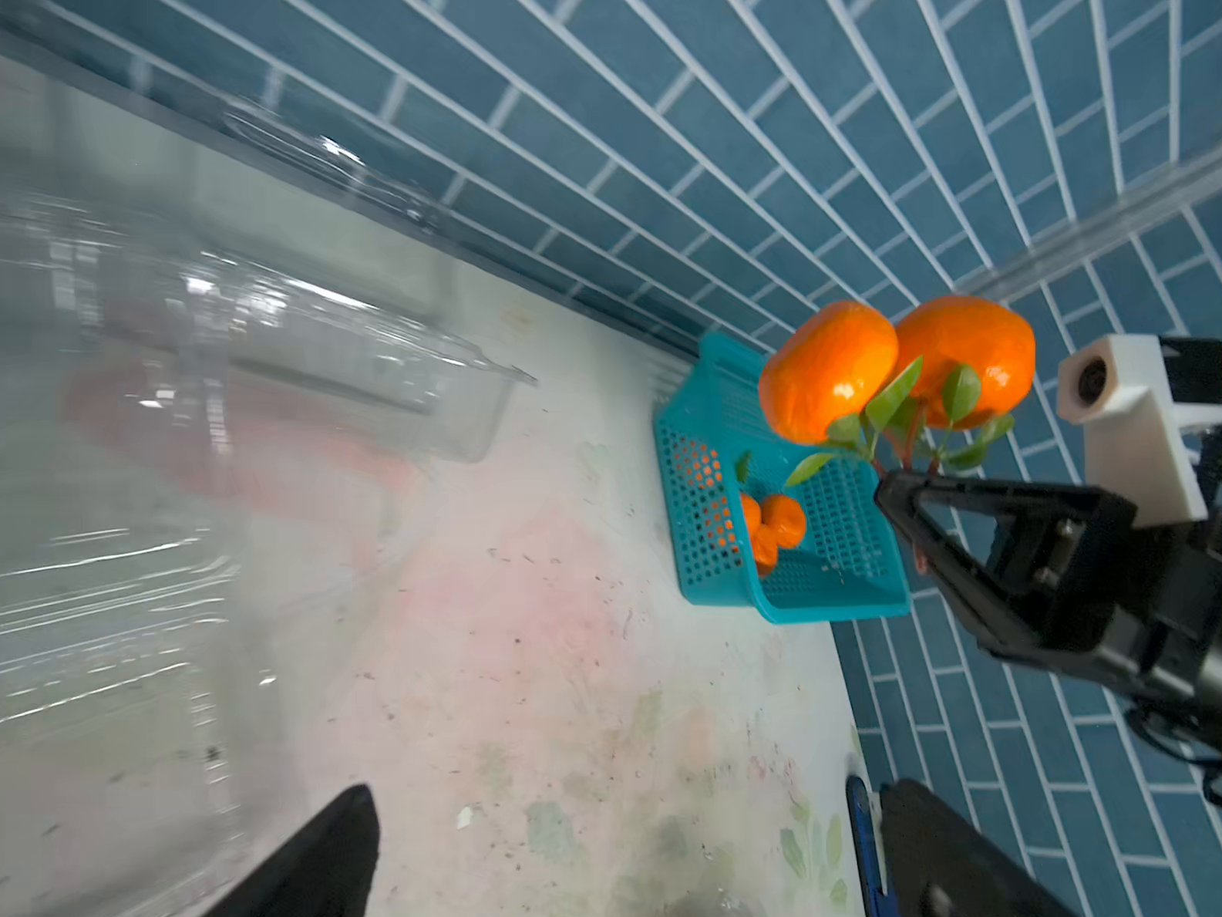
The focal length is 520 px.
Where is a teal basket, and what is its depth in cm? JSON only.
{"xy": [850, 531], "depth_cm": 69.7}
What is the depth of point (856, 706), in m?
0.749
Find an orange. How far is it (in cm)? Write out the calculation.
Pixel: (829, 368)
Endpoints: (791, 337), (863, 407)
Size in the image = √((863 - 791)² + (407 - 337)²) = 100 px
Real size ≈ 4.4 cm
Distance = focal length × real size / size in the image = 520 × 4.4 / 100 = 22.9 cm
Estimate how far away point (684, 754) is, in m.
0.451
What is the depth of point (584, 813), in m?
0.369
